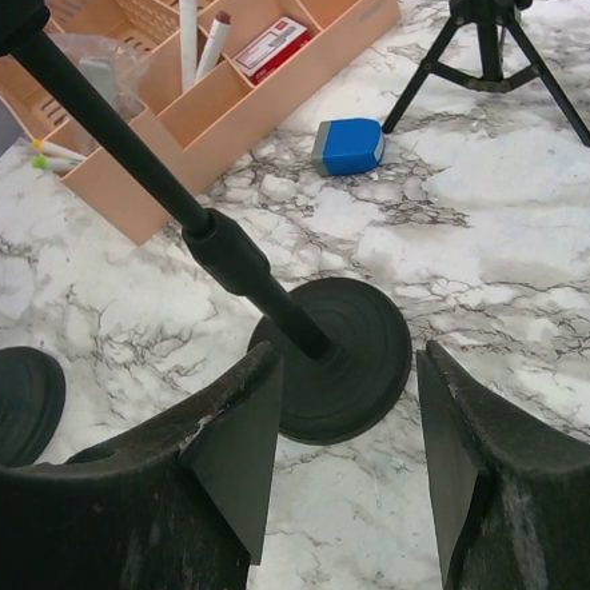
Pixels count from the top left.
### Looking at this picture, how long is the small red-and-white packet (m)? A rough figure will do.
0.07 meters.

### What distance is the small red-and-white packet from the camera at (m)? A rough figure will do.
0.46 meters.

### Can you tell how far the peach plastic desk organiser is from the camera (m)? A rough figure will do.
0.46 meters.

